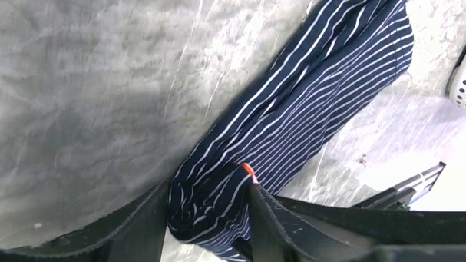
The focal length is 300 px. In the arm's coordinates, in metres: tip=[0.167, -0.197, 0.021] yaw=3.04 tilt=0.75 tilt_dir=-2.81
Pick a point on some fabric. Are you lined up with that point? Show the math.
Fabric: pixel (352, 47)
Where the gripper would land if lowered vertically: (203, 184)
Gap right in the image ≈ 0.101 m
Gap up in the image ≈ 0.054 m
Image right, in the arm's axes = (cos(yaw), sin(yaw)) = (cos(3.04), sin(3.04)) = (-0.995, 0.101)
Image up, in the arm's axes = (-sin(yaw), cos(yaw)) = (-0.101, -0.995)
Move = gap right × image right + gap up × image up = 0.101 × (-0.995, 0.101) + 0.054 × (-0.101, -0.995) = (-0.106, -0.044) m
New position = tip + move = (0.167, -0.197) + (-0.106, -0.044) = (0.061, -0.241) m
Length of the move = √((-0.106)² + (-0.044)²) = 0.115 m
Lined up (within 0.02 m)? 0.115 ≥ 0.02, so no
